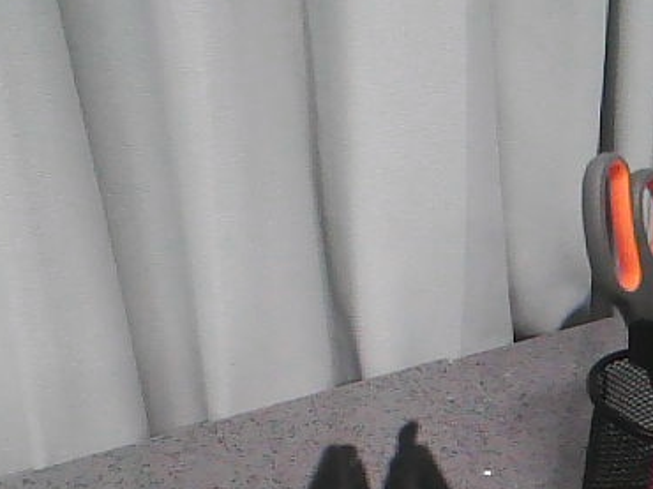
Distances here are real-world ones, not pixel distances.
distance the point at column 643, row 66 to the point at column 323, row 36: 0.254 m
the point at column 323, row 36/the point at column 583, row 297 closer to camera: the point at column 323, row 36
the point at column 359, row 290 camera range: 0.609 m
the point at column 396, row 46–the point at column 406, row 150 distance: 0.068 m
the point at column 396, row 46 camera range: 0.532 m
